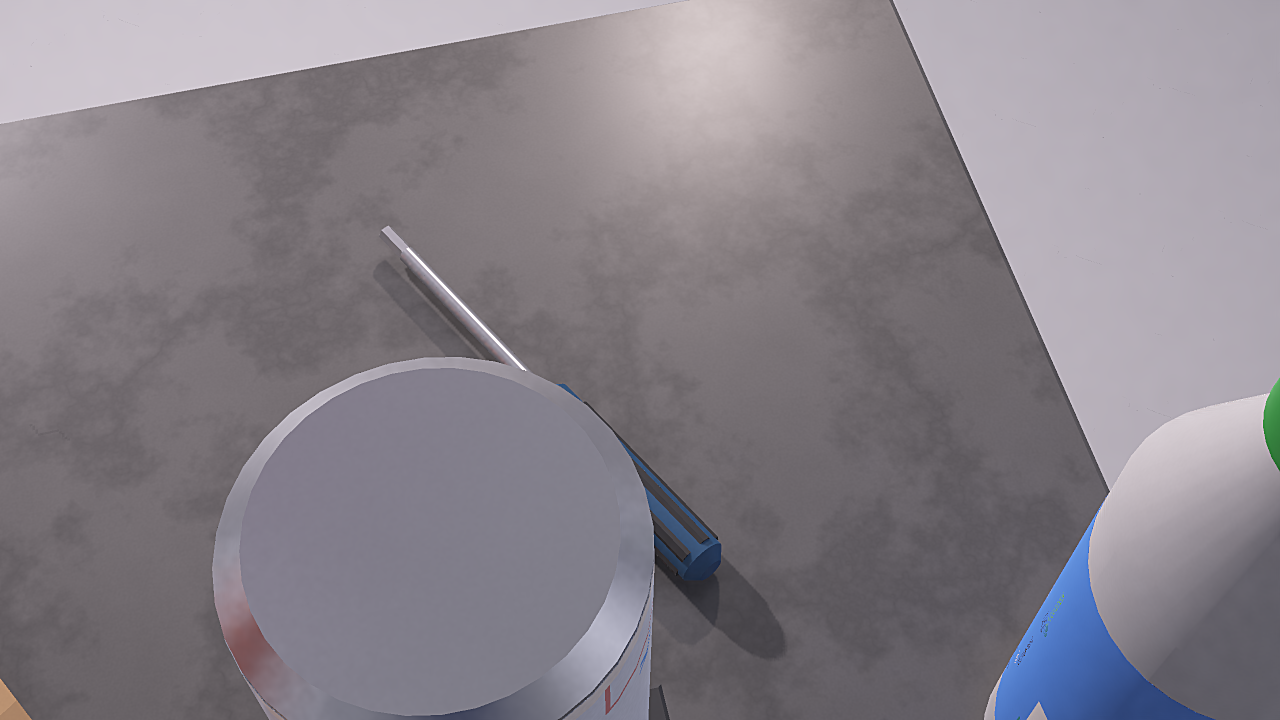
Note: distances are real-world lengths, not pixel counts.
The segment joining pixel column 1121, row 39 and pixel column 1135, row 469 has a length of 1445 millimeters.
The actual distance between pixel column 1056, row 573 and pixel column 895, row 531 is close to 42 millimeters.
The distance between the lens and pixel column 1135, row 469 is 284 millimeters.
Pixel column 1162, row 591 has a depth from the camera of 270 millimeters.
The distance from the camera to pixel column 1072, row 534 is 411 millimeters.
A string stretched from pixel column 1162, row 591 to pixel column 294, row 440 would measure 153 millimeters.
The depth of pixel column 294, row 440 is 195 millimeters.
